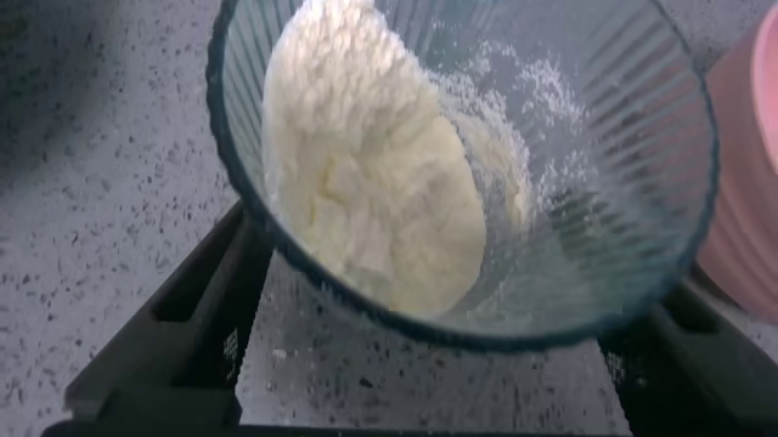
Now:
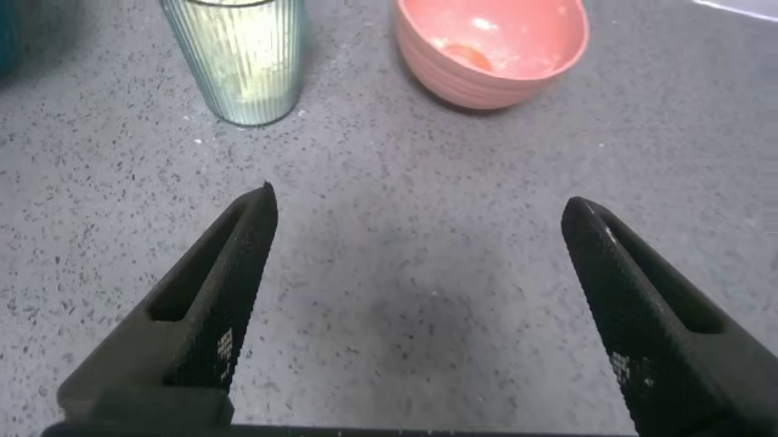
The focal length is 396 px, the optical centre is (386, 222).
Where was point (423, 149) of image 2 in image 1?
hidden
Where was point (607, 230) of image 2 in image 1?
on the gripper
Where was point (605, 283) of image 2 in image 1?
on the gripper
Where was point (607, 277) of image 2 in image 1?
on the gripper
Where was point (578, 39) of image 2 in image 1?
out of view
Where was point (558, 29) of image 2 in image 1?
out of view
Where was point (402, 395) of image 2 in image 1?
out of view
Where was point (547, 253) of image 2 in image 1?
out of view
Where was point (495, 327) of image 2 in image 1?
out of view
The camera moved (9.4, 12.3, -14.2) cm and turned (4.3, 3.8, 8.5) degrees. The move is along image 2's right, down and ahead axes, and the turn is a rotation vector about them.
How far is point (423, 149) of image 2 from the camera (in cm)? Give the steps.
Match in image 1: hidden, so can't triangulate
Depth by eye ≈ 31.1 cm
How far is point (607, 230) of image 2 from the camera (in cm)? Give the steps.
Match in image 1: it moves with the camera, so can't triangulate
Depth by eye ≈ 10.3 cm
